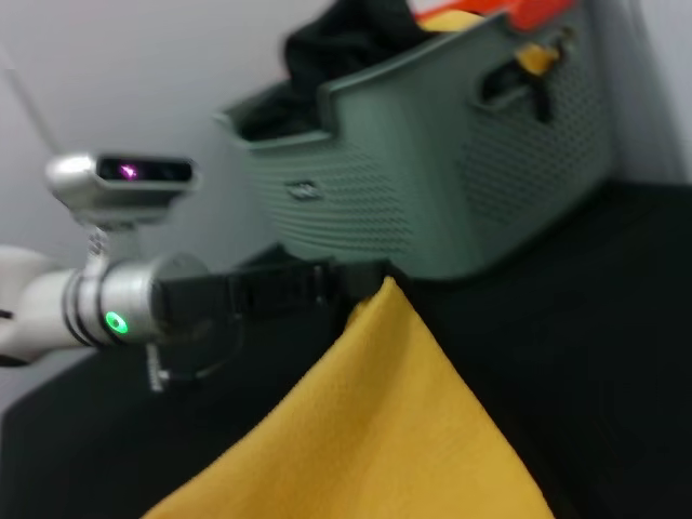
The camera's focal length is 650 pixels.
| sensor-to-storage box at (433, 184) distance | 50.6 cm |
| sensor-to-surface at (461, 20) distance | 60.2 cm |
| sensor-to-surface at (543, 258) distance | 51.7 cm |
| sensor-to-surface at (653, 233) distance | 48.6 cm |
| sensor-to-surface at (111, 254) distance | 41.5 cm |
| sensor-to-surface at (213, 156) distance | 80.2 cm |
| the surface at (568, 16) distance from viewpoint | 54.9 cm |
| range to the surface at (91, 450) | 52.9 cm |
